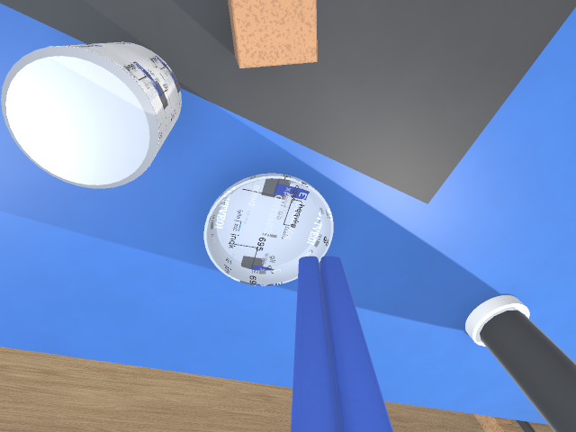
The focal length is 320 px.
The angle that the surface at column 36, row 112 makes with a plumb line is 90°.
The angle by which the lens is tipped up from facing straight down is 31°.
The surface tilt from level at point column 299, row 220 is 0°.
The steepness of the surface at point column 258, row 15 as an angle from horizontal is 0°.
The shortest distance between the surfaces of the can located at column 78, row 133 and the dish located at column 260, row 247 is 7 centimeters.
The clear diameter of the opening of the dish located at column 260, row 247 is 13 centimeters.
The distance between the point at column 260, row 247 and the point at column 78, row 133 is 21 centimeters.
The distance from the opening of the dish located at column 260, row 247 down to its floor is 2 centimeters.
